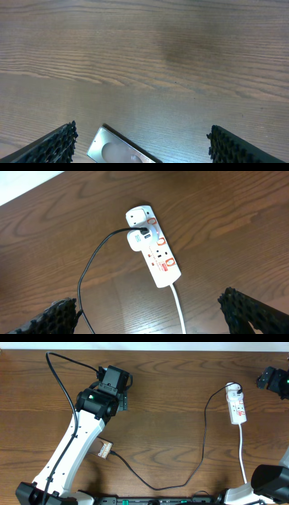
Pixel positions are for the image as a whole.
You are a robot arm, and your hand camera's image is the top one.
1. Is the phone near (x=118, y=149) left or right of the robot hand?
left
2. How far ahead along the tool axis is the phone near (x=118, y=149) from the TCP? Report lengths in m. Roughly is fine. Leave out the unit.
0.16
